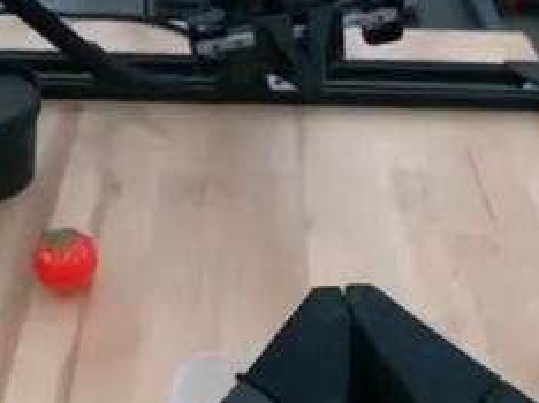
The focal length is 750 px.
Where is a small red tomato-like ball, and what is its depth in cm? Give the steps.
Location: (63, 261)
Edges: (33, 260), (97, 260)
Apparent span = 97 − 33 = 64 px
Actual span ≈ 5.1 cm
Depth = focal length × actual span / apparent span = 750 × 5.1 / 64 = 59.8 cm
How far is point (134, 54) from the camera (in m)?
0.873
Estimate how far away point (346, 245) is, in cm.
68.7
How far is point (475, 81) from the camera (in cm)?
88.4
